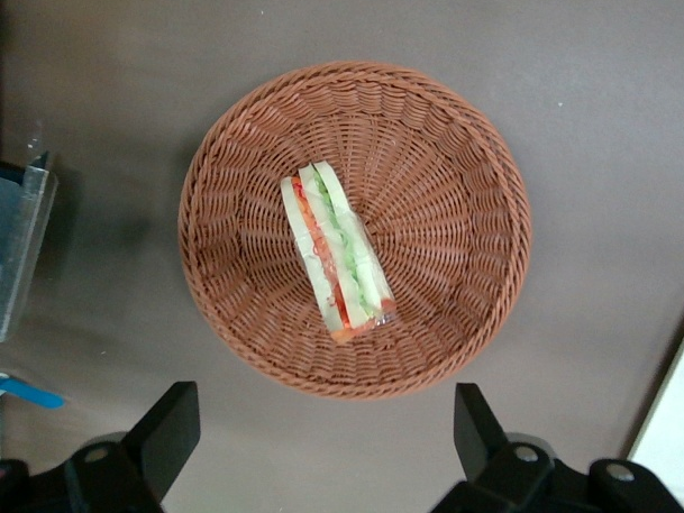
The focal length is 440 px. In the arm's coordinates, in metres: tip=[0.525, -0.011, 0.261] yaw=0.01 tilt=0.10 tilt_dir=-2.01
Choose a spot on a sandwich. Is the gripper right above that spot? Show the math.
Sandwich: at (335, 254)
Going straight down, the gripper lands at: (354, 264)
Error right in the picture ≈ -0.015 m
Error up in the picture ≈ 0.006 m
Picture right, in the arm's axes = (cos(yaw), sin(yaw)) = (cos(0.01), sin(0.01)) = (1.000, 0.010)
Picture up, in the arm's axes = (-sin(yaw), cos(yaw)) = (-0.010, 1.000)
Move = error right × picture right + error up × picture up = -0.015 × (1.000, 0.010) + 0.006 × (-0.010, 1.000) = (-0.015, 0.006) m
Goal = tip + move = (0.525, -0.011) + (-0.015, 0.006) = (0.510, -0.005) m
Distance to move = √((-0.015)² + 0.006²) = 0.016 m
Lined up (within 0.02 m)? 0.016 < 0.02, so yes
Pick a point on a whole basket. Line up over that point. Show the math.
Whole basket: at (449, 199)
Going straight down, the gripper lands at: (354, 264)
Error right in the picture ≈ 0.080 m
Error up in the picture ≈ 0.035 m
Picture right, in the arm's axes = (cos(yaw), sin(yaw)) = (cos(0.01), sin(0.01)) = (1.000, 0.010)
Picture up, in the arm's axes = (-sin(yaw), cos(yaw)) = (-0.010, 1.000)
Move = error right × picture right + error up × picture up = 0.080 × (1.000, 0.010) + 0.035 × (-0.010, 1.000) = (0.080, 0.036) m
Goal = tip + move = (0.525, -0.011) + (0.080, 0.036) = (0.605, 0.025) m
Distance to move = √(0.080² + 0.036²) = 0.088 m
Already lined up (within 0.02 m)? 0.088 ≥ 0.02, so no
